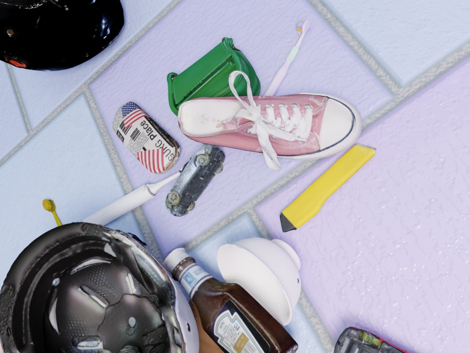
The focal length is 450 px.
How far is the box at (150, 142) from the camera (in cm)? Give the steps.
Edge pixels: (117, 110), (173, 165)
True span across the view ≈ 12.9 cm
Apparent span = sqrt((173 - 117)^2 + (165 - 110)^2) = 78 px
Distance = focal length * true span / apparent span = 450 * 12.9 / 78 = 74.4 cm
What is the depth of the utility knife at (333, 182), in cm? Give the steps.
Edge pixels: (282, 229), (371, 147)
True span across the view ≈ 15.5 cm
Apparent span = sqrt((371 - 282)^2 + (229 - 147)^2) = 121 px
Distance = focal length * true span / apparent span = 450 * 15.5 / 121 = 57.6 cm
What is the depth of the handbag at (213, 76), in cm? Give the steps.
Edge pixels: (168, 97), (257, 76)
True span across the view ≈ 13.9 cm
Apparent span = sqrt((257 - 168)^2 + (97 - 76)^2) = 91 px
Distance = focal length * true span / apparent span = 450 * 13.9 / 91 = 68.7 cm
